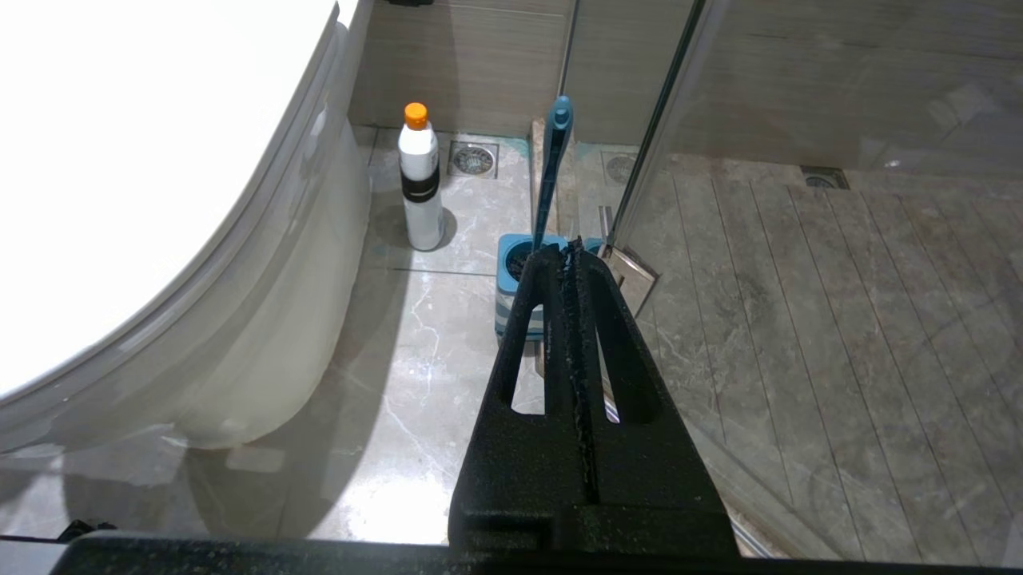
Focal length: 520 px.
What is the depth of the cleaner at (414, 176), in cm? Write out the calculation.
Physical size ≈ 5.6 cm
Endpoints: (401, 178), (440, 175)
Size in pixels = sqrt((440 - 401)^2 + (178 - 175)^2) = 39 px
Distance = focal length * physical size / size in pixels = 520 * 5.6 / 39 = 74.7 cm
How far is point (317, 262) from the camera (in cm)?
66.4
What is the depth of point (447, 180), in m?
0.987
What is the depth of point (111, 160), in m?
0.390
